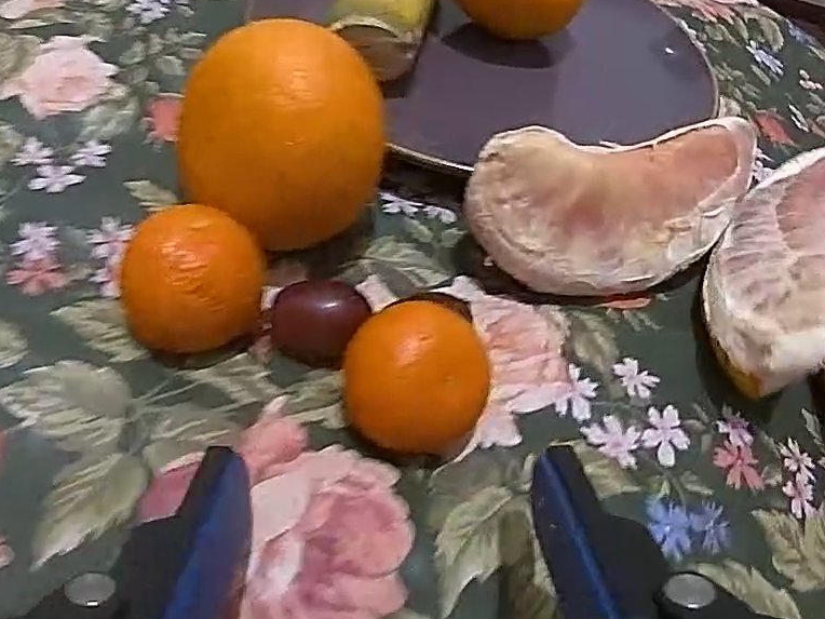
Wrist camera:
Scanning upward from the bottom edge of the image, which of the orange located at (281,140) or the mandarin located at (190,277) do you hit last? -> The orange
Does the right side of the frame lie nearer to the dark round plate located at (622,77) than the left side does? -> Yes
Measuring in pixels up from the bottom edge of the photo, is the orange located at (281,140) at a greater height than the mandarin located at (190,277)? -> Yes
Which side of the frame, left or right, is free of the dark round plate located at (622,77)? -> Left
